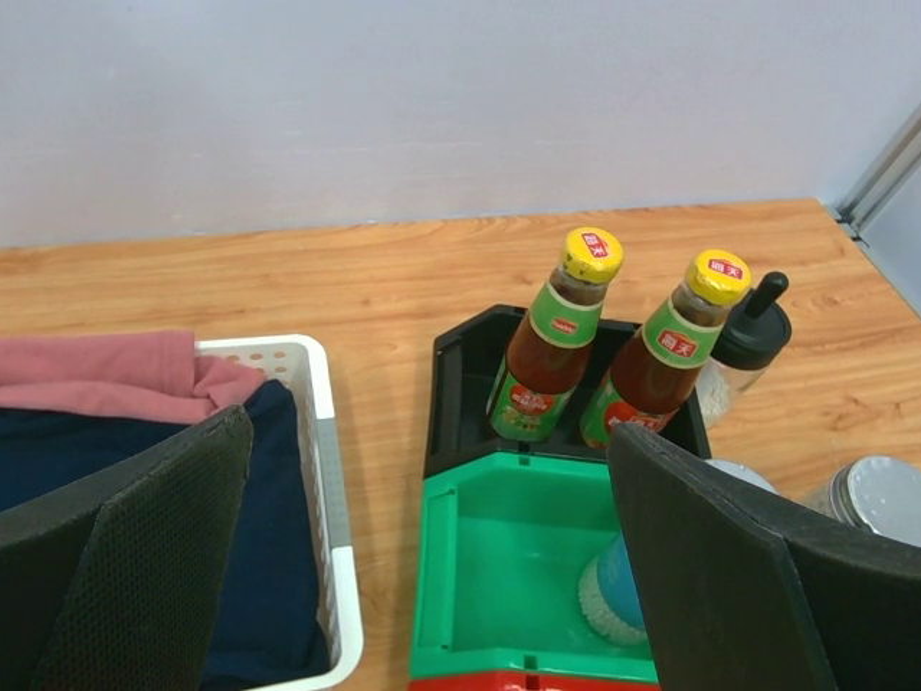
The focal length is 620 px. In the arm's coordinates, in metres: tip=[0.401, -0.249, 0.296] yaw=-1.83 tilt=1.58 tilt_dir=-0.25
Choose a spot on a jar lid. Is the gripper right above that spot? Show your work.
Jar lid: at (901, 503)
Where the gripper would land: below the picture
Offset right in the picture ~ 0.248 m
Offset up in the picture ~ 0.065 m
Picture right, in the arm's axes = (cos(yaw), sin(yaw)) = (cos(-1.83), sin(-1.83)) = (-0.256, -0.967)
Picture up, in the arm's axes = (-sin(yaw), cos(yaw)) = (0.967, -0.256)
Move = offset right * picture right + offset up * picture up = 0.248 * (-0.256, -0.967) + 0.065 * (0.967, -0.256) = (-0.001, -0.256) m
Goal = tip + move = (0.401, -0.249) + (-0.001, -0.256) = (0.400, -0.505) m
Length of the move = sqrt((-0.001)**2 + (-0.256)**2) = 0.256 m
Lined up (within 0.02 m)? 0.256 >= 0.02, so no
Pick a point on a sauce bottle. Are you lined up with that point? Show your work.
Sauce bottle: at (544, 359)
Where the gripper would land: below the picture
Offset right in the picture ~ 0.082 m
Offset up in the picture ~ 0.162 m
Picture right, in the arm's axes = (cos(yaw), sin(yaw)) = (cos(-1.83), sin(-1.83)) = (-0.256, -0.967)
Picture up, in the arm's axes = (-sin(yaw), cos(yaw)) = (0.967, -0.256)
Move = offset right * picture right + offset up * picture up = 0.082 * (-0.256, -0.967) + 0.162 * (0.967, -0.256) = (0.136, -0.121) m
Goal = tip + move = (0.401, -0.249) + (0.136, -0.121) = (0.537, -0.370) m
Length of the move = sqrt(0.136**2 + (-0.121)**2) = 0.182 m
Lined up (within 0.02 m)? 0.182 >= 0.02, so no
